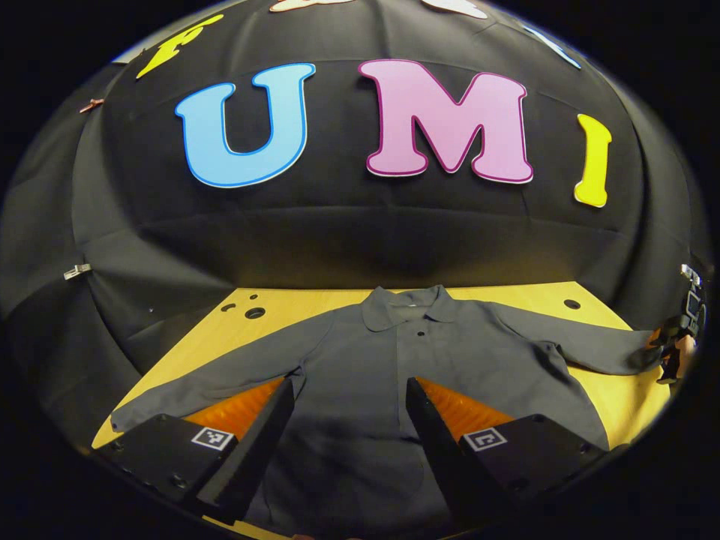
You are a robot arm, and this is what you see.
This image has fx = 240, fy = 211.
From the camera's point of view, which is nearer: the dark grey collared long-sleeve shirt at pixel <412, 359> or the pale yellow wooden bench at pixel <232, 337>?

dark grey collared long-sleeve shirt

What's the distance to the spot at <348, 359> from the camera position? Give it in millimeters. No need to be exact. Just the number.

365

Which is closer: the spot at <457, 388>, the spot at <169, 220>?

spot at <457, 388>

